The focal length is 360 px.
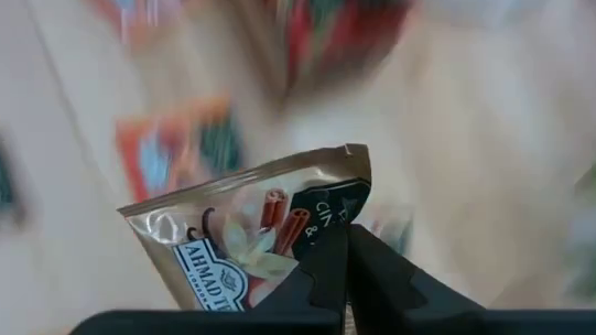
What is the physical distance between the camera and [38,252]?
0.218m

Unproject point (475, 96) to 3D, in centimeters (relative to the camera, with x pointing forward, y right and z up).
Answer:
(27.4, 13.9, 5.5)

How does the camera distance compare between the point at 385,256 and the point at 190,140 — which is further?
the point at 190,140

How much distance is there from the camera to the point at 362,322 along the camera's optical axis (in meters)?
0.082

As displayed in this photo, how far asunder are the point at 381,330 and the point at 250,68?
21.4cm

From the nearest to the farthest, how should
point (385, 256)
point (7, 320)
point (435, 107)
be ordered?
point (385, 256), point (7, 320), point (435, 107)

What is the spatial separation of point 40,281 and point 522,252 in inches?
12.98

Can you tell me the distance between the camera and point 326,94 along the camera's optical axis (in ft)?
0.845

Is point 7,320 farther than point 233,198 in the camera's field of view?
Yes

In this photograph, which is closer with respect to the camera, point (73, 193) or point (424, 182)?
point (73, 193)

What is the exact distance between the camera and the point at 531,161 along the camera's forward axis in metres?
0.275

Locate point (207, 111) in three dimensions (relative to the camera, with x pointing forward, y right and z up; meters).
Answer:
(0.239, -0.059, 0.037)

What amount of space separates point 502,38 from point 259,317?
32.5 centimetres

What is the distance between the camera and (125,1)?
0.239 metres

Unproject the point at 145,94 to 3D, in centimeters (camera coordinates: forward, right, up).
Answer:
(23.8, -10.0, 4.8)

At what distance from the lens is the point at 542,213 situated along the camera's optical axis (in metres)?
0.270

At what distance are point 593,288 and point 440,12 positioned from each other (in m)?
0.248

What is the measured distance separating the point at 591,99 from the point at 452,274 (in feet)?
0.637

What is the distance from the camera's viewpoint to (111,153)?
23.0 centimetres

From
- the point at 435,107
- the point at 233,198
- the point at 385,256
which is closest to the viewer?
the point at 385,256

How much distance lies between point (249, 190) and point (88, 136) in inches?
6.85

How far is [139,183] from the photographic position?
0.227m

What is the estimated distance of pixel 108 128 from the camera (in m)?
0.232
